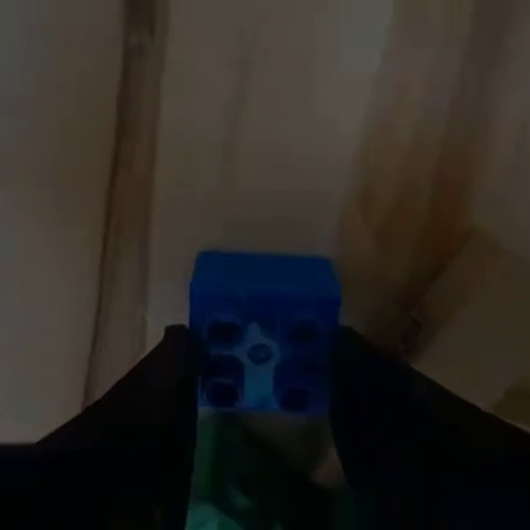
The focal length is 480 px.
**Question:** I'd like to know the width of the small square blue plastic brick located at (262,295). Use a full sentence.
**Answer:** The breadth of the small square blue plastic brick located at (262,295) is about 2.9cm.

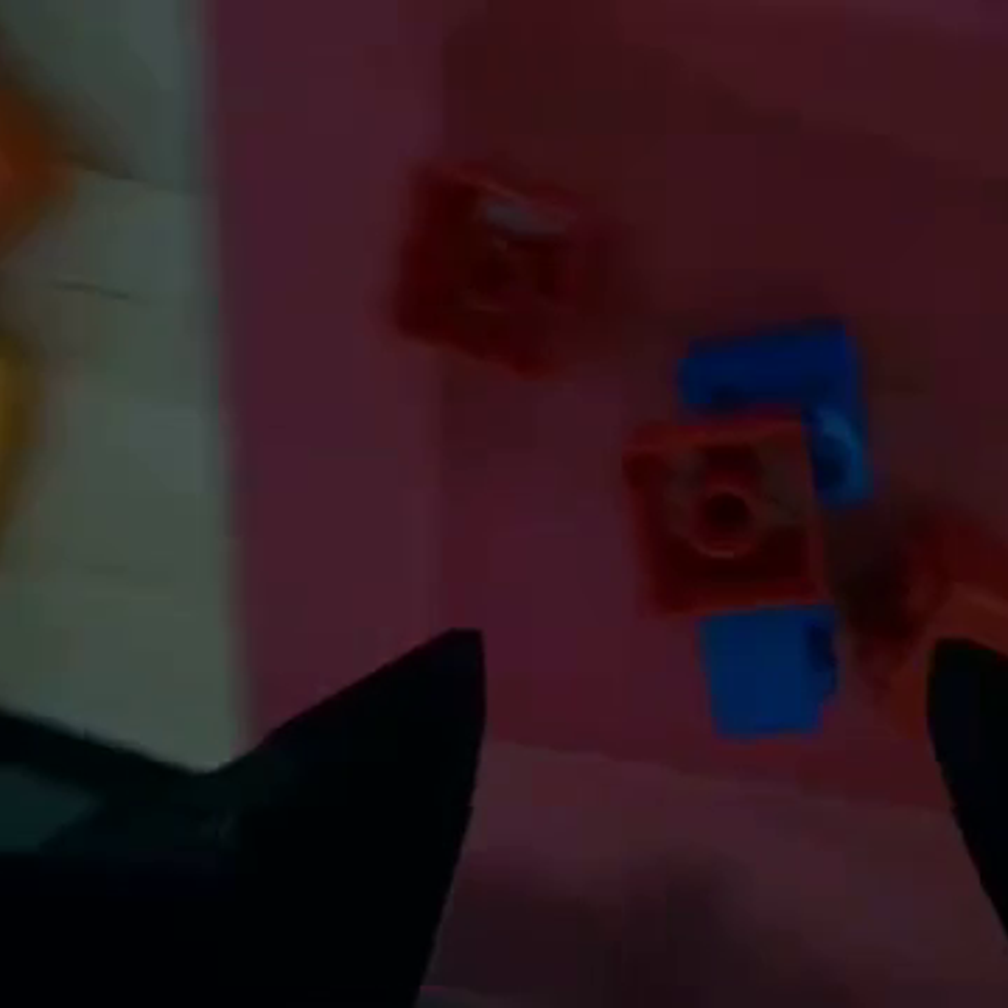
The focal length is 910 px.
**Question:** I'd like to know the width of the small red block located at (718,471). Use a full sentence.
**Answer:** The breadth of the small red block located at (718,471) is about 3.1cm.

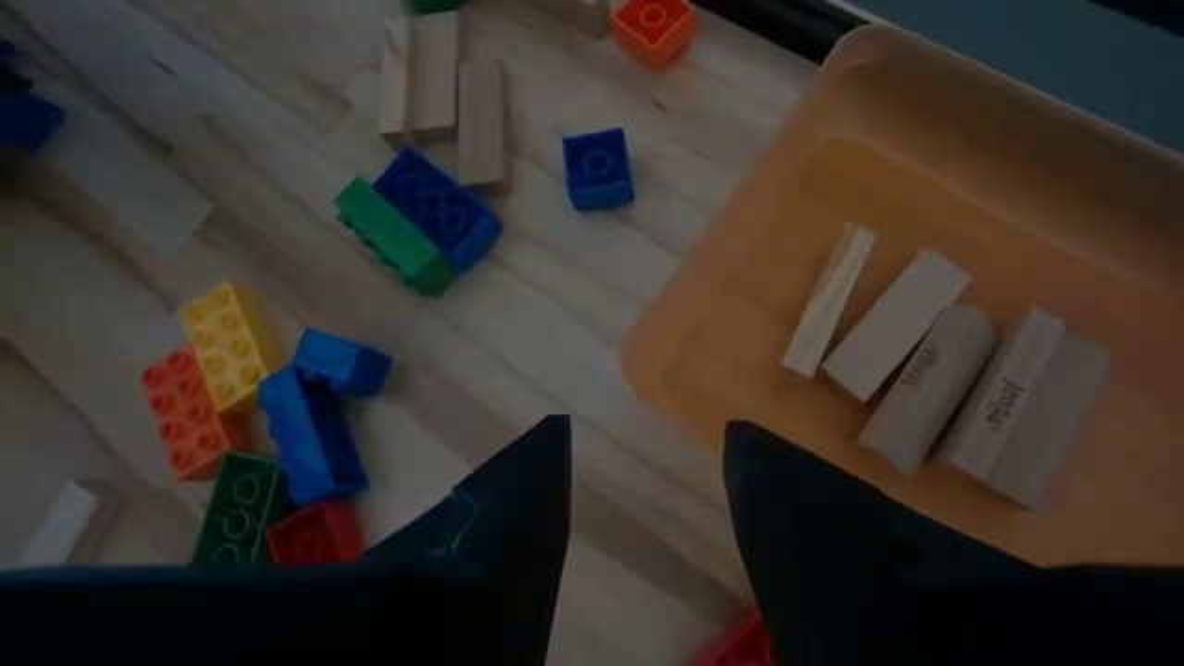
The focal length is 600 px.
**Question:** I'd like to know the width of the small blue brick located at (330,357). Use a full sentence.
**Answer:** The breadth of the small blue brick located at (330,357) is about 2.3cm.

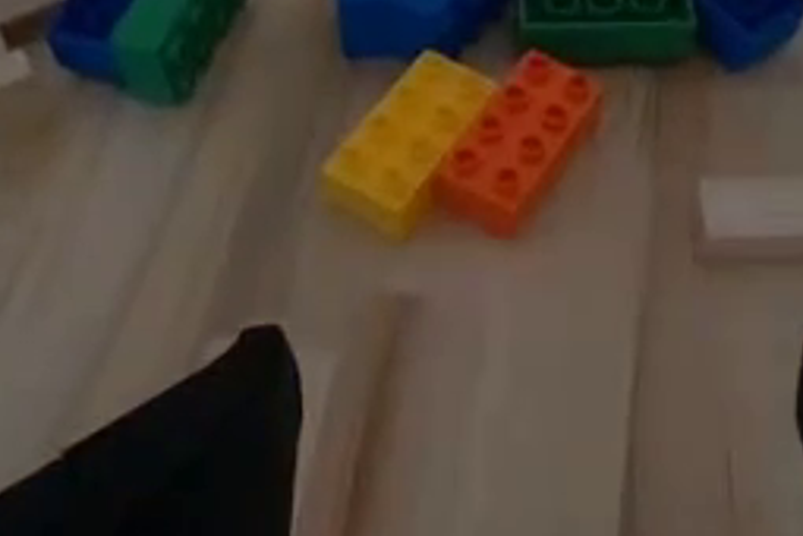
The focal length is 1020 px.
**Question:** I'd like to know the width of the orange block located at (540,118). Use a full sentence.
**Answer:** The breadth of the orange block located at (540,118) is about 3.4cm.

